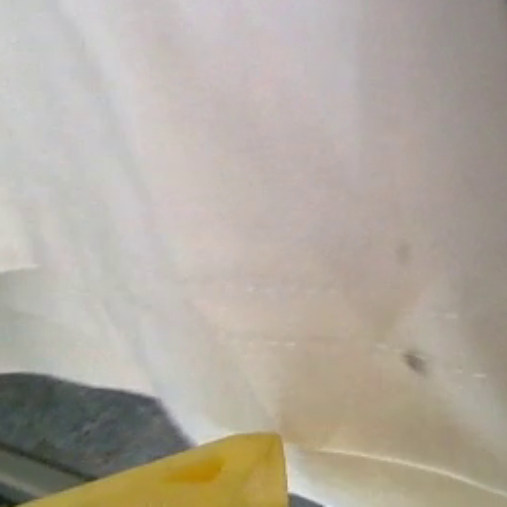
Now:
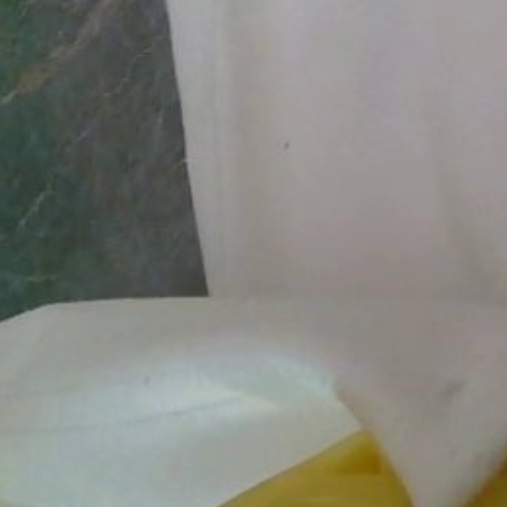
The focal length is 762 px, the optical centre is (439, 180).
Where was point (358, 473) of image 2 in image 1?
on the gripper
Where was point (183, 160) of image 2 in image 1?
out of view
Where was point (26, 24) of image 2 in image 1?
out of view
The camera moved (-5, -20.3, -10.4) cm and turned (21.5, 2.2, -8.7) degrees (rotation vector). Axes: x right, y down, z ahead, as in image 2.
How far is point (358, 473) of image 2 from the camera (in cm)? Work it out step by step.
Same point in image 1: it moves with the camera, so can't triangulate
Estimated depth ≈ 7.8 cm
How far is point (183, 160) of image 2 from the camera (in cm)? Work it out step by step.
Same point in image 1: out of view, so can't triangulate
Estimated depth ≈ 26.9 cm
